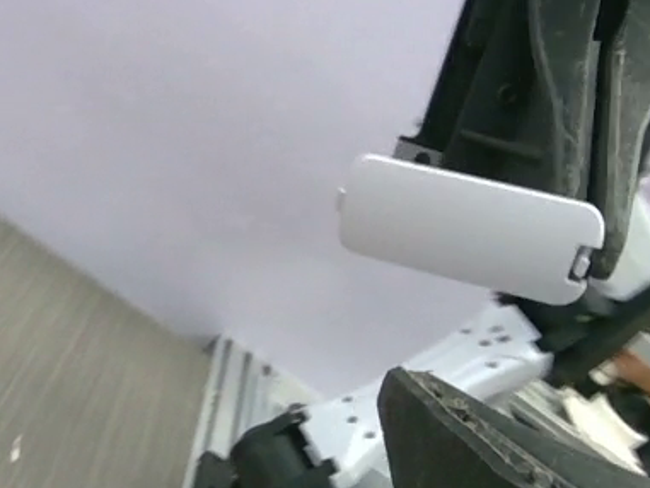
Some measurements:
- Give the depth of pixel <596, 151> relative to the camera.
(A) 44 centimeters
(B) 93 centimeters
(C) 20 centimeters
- (C)
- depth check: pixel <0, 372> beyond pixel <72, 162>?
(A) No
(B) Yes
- (A)
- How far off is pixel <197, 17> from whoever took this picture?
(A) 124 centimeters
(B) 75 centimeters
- (B)
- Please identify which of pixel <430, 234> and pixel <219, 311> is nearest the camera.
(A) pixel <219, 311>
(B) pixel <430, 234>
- (B)
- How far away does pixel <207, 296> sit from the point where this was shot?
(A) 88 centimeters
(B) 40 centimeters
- (A)
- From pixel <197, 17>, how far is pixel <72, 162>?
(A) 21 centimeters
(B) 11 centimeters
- (A)
